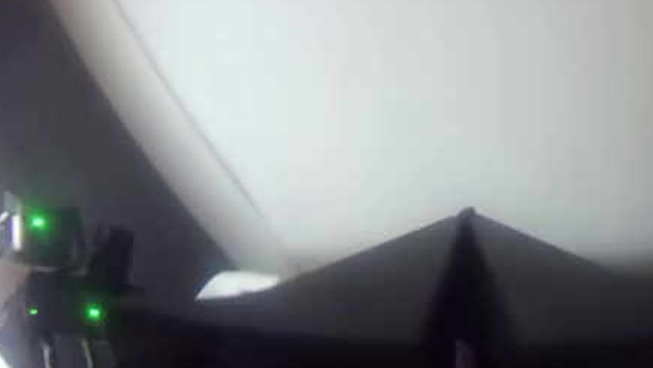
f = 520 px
Depth to the point at <229, 92>, please. Reply in plain English.
106.6 cm.

From where this photo was taken, how far away is the point at <416, 86>? Reply in plain English.
It's 71.5 cm away.

Along the viewing direction, how far away is the point at <93, 62>? Reply in plain English.
It's roughly 158.6 cm from the lens.

depth of the point at <475, 175>
Reply in plain English.
Approximately 76.7 cm.

I want to know how far the point at <180, 243> is from the camera. Reply in plain English.
Around 187.9 cm.

